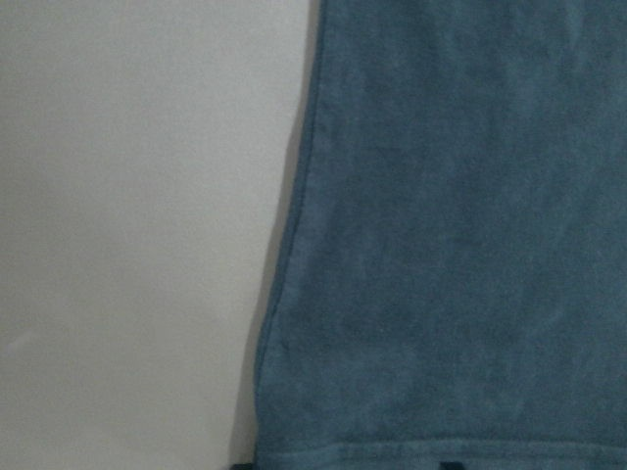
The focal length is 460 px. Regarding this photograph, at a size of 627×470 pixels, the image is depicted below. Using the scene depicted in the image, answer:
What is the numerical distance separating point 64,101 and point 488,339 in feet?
0.514

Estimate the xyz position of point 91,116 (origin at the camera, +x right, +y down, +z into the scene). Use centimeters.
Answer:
(-6.4, -3.5, 13.1)

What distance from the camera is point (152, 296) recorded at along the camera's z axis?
13.7 centimetres

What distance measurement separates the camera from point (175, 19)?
0.134 meters

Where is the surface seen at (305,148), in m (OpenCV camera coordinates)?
(-0.003, -0.028, 0.145)

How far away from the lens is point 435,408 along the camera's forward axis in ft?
0.526

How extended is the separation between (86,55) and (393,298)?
0.391 ft

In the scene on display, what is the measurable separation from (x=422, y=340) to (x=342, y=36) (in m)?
0.104

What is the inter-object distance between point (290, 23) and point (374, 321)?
10.0 centimetres

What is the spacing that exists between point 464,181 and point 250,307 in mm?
85

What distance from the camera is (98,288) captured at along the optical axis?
0.134 m

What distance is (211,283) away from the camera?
0.141m

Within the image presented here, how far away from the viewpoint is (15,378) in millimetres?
130

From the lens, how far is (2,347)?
12.8cm

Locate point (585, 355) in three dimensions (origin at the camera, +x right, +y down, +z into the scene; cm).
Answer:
(10.4, 4.5, 17.4)

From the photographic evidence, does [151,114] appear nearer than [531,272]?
Yes

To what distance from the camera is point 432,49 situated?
15.2cm

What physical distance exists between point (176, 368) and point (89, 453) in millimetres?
35

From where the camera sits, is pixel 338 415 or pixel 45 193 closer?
pixel 45 193

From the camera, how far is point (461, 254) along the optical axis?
159 mm
